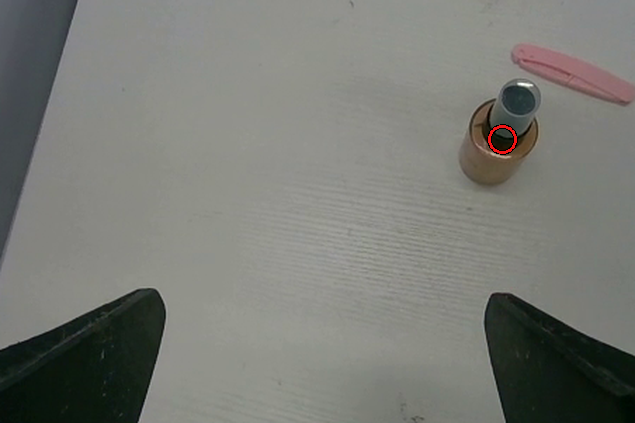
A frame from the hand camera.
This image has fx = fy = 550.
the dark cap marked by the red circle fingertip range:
7 inches.
